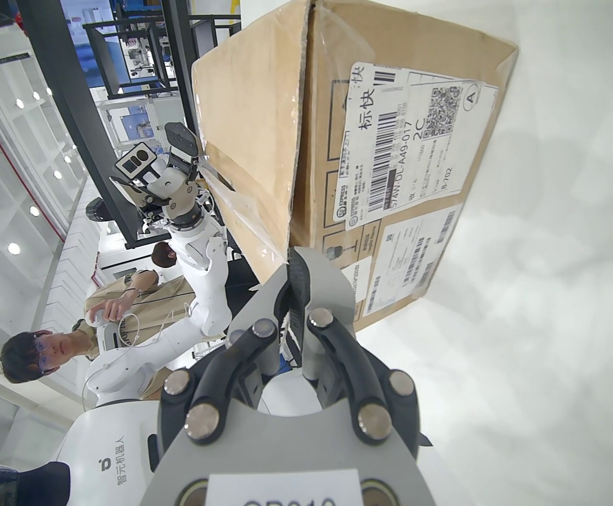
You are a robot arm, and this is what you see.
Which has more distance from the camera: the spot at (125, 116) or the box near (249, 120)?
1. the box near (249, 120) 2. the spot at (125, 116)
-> 2.
